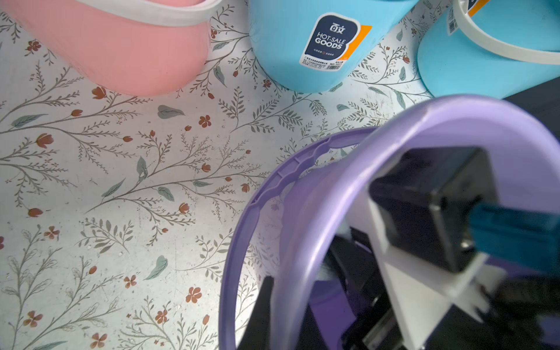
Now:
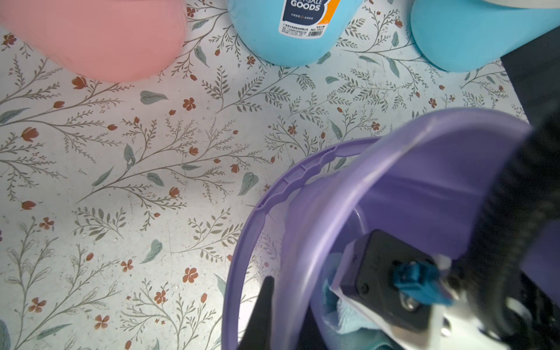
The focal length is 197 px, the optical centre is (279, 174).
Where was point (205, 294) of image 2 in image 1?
[207, 316]
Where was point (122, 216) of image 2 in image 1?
[129, 229]
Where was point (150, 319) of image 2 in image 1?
[149, 339]
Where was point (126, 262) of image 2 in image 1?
[129, 278]
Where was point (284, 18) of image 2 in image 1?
[306, 52]
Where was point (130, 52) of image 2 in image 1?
[156, 70]
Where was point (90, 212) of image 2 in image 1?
[97, 223]
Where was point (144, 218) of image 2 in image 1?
[152, 233]
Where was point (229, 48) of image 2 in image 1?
[247, 70]
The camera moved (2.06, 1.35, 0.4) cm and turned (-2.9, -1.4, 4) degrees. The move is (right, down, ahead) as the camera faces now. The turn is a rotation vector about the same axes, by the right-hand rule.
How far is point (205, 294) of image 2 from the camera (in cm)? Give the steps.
Match in image 1: (207, 316)
Lens distortion: small, but non-square pixels can throw off triangulation
Depth by eye: about 22.8 cm
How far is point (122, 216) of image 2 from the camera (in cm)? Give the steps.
Match in image 1: (129, 229)
Lens distortion: small
Corrected for the turn = (129, 229) rotated by (2.9, 1.4, -4) degrees = (142, 227)
Shift in x = 142 - 122 = 20 px
Pixels from centre = 142 - 279 = -137 px
Depth = (focal length * move right - pixels from centre * move ahead) / shift = (197 * 2.06 - (-137) * 0.4) / 20 = (405.82 - (-54.8)) / 20 = 460.62 / 20 = 23.0 cm
